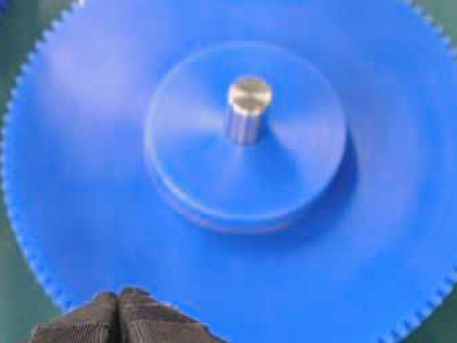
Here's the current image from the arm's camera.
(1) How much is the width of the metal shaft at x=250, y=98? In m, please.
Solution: 0.010 m
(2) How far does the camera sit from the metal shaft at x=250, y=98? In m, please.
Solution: 0.244 m
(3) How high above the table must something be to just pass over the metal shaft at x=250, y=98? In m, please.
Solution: 0.082 m
